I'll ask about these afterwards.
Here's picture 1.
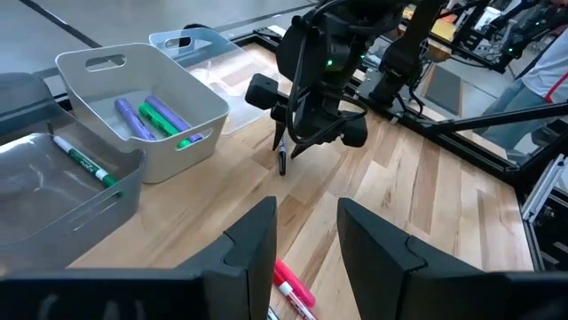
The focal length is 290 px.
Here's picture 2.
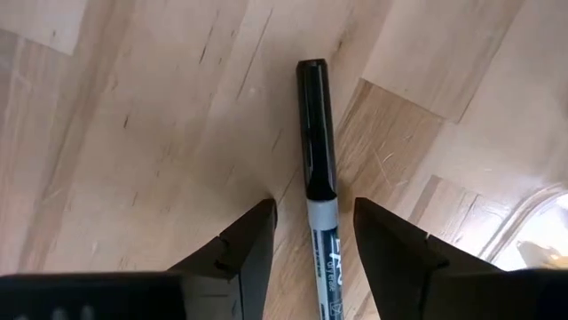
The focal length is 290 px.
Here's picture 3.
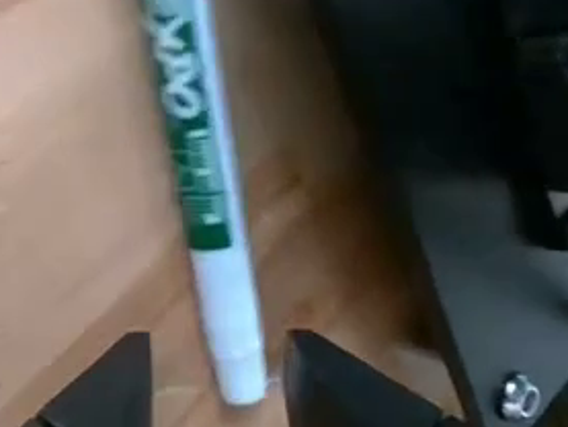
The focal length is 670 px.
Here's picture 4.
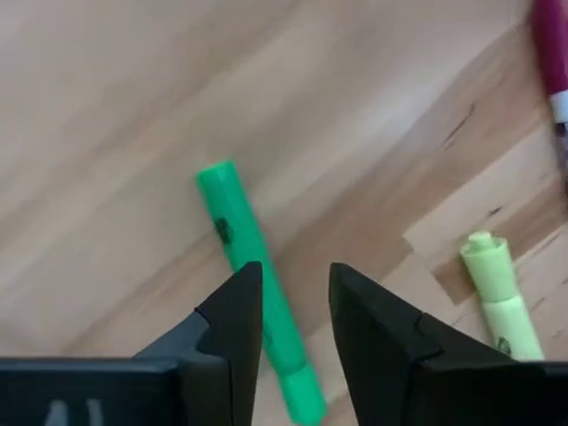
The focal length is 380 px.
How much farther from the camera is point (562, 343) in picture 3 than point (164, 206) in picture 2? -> 6.1 cm
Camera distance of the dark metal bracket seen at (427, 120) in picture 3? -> 12.6 cm
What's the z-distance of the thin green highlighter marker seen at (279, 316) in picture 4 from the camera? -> 17.2 cm
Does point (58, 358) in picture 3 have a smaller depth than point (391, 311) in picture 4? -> no
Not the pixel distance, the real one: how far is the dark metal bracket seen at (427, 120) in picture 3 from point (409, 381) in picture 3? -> 8.8 cm
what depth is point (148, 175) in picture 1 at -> 34.7 cm
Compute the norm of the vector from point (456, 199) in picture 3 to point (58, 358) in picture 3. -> 8.1 cm
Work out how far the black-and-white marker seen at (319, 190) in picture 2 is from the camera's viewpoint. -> 9.5 cm
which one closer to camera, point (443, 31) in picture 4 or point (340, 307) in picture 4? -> point (340, 307) in picture 4
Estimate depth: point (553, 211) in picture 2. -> 11.7 cm
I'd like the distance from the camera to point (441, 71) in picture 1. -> 405.4 cm
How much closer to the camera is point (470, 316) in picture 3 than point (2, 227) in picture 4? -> 2.7 cm
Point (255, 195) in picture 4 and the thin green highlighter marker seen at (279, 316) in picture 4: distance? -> 5.6 cm
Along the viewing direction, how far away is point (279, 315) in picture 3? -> 15.5 cm
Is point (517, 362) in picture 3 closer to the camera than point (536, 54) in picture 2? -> no
